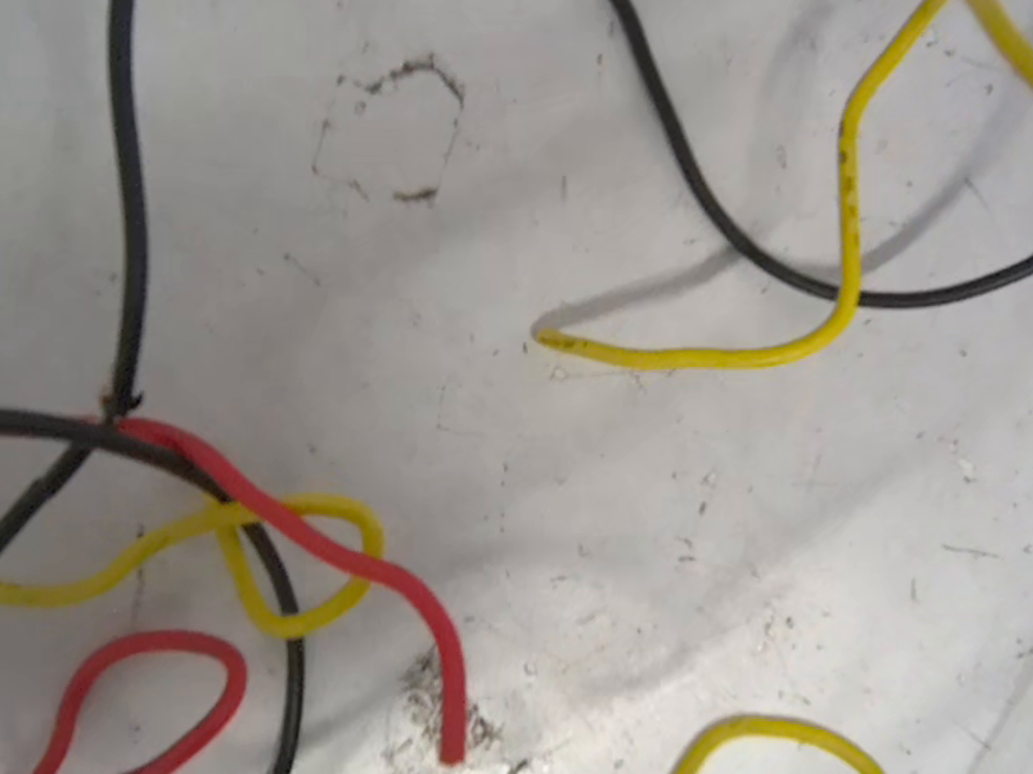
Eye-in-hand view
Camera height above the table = 0.144 meters.
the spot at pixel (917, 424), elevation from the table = 0.000 meters.
